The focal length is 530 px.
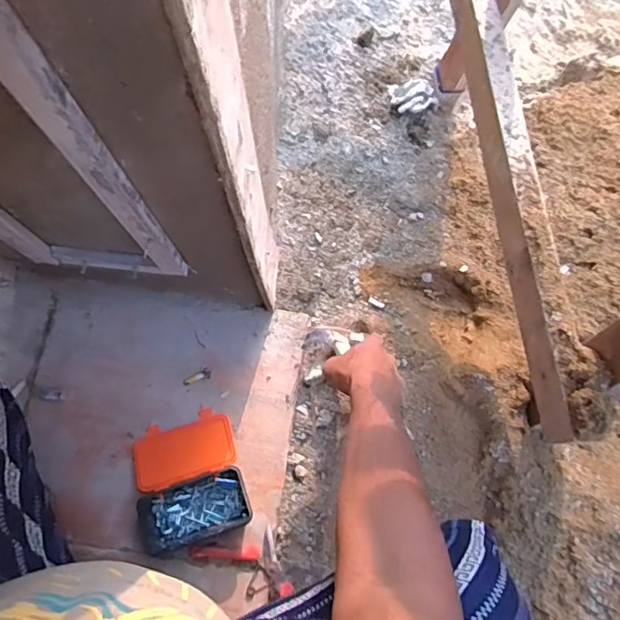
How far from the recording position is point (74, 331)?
2.644 feet

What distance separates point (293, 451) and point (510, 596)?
1.384ft

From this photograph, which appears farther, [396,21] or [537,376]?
[396,21]

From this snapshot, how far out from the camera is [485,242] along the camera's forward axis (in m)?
0.86

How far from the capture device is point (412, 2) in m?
1.08

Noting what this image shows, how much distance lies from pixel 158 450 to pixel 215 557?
0.561 ft

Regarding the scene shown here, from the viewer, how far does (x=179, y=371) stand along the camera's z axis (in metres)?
0.80

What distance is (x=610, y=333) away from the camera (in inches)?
21.56

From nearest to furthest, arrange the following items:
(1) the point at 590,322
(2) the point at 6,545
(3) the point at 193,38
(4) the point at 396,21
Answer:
(3) the point at 193,38, (2) the point at 6,545, (1) the point at 590,322, (4) the point at 396,21

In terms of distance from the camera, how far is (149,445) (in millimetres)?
774

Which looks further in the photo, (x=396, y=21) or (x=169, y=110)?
(x=396, y=21)

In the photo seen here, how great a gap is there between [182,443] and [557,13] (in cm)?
123.4

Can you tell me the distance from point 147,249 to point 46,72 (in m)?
0.27

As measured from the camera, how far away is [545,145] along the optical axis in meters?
0.90

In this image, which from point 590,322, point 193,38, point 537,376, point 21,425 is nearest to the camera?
point 193,38

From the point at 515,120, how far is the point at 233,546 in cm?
69.4

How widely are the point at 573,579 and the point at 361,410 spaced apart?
1.164 ft

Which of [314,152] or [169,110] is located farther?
[314,152]

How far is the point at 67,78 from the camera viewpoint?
339 mm

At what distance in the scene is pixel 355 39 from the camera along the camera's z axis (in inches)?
40.28

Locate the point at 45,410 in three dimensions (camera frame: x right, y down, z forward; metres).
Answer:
(-0.389, 0.147, 0.774)

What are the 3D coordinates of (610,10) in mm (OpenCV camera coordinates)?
(702, -700, 1233)

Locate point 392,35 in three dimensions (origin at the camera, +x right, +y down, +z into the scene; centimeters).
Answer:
(16.3, -54.4, 104.2)
